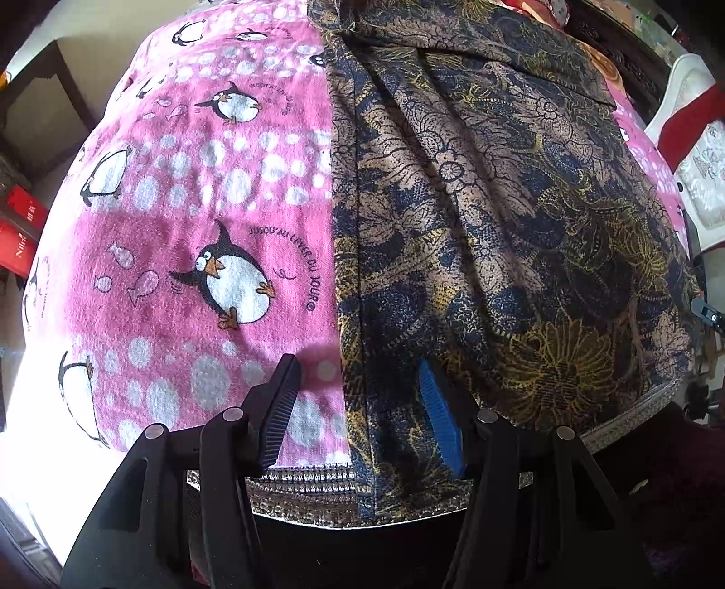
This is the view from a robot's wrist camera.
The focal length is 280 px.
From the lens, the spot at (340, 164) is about 143mm away.
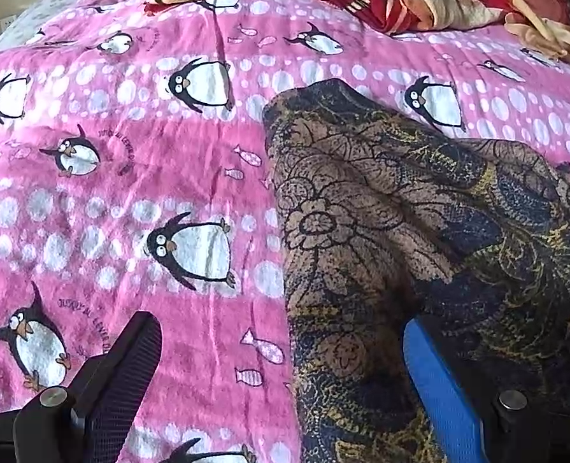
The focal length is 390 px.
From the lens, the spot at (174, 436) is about 165mm away.
